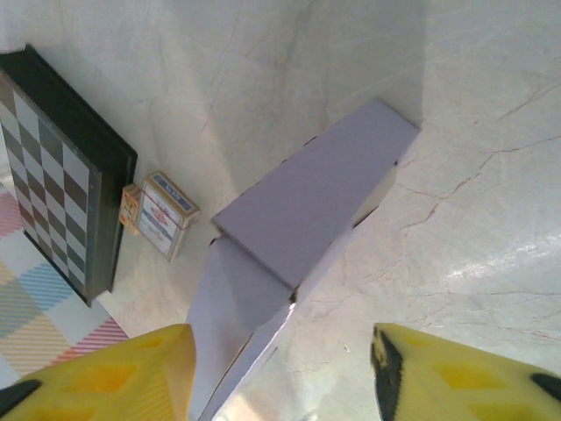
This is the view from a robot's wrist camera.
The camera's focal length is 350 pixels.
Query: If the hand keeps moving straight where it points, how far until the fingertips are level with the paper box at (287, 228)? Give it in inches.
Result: 1 inch.
